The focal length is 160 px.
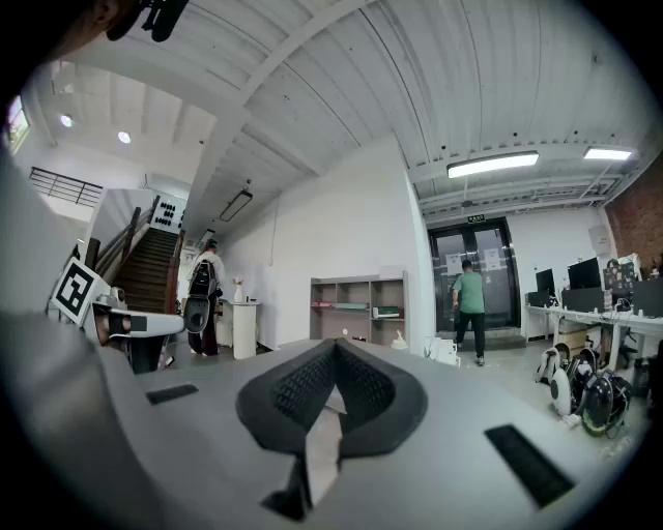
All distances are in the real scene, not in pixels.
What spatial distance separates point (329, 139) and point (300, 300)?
1.931m

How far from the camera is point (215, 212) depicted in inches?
116.75

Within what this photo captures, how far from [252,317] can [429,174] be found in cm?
304.1

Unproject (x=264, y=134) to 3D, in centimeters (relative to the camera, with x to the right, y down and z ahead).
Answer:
(-72.7, -133.3, 125.9)

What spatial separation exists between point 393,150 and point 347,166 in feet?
1.821

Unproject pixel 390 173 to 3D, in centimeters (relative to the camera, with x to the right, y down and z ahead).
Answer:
(52.1, -85.7, 132.8)

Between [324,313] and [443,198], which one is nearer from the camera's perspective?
[324,313]

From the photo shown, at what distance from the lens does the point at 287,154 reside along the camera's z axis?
179.7cm

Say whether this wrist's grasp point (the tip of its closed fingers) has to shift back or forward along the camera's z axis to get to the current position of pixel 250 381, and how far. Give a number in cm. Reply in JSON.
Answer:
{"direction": "back", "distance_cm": 5.7}

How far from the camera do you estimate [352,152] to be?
1.673 metres

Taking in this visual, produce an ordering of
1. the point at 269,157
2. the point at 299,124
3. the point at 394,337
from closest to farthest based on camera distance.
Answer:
the point at 394,337, the point at 299,124, the point at 269,157

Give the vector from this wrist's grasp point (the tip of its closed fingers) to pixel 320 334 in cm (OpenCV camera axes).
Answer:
(-13.9, 66.0, 136.1)

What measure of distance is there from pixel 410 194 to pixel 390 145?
619 millimetres

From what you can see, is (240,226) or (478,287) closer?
(478,287)

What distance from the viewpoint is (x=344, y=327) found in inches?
52.76

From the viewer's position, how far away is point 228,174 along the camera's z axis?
198.8 cm

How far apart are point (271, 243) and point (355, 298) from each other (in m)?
1.658

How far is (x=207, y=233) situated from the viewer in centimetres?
339.2

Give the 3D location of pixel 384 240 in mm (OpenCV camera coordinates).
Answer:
(412, -187, 1260)

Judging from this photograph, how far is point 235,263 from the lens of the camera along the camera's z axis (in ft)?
10.565

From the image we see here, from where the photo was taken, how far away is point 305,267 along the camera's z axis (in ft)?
5.808

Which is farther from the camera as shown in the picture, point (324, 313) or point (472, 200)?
point (472, 200)

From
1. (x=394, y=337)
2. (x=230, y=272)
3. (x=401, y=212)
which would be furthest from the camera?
(x=230, y=272)

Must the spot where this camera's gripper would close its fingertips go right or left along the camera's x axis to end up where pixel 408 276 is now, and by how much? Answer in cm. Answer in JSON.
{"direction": "right", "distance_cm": 55.1}

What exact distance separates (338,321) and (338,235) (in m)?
0.837

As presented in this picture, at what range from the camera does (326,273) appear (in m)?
1.562

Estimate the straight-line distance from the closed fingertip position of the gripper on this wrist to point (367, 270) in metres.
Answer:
1.234
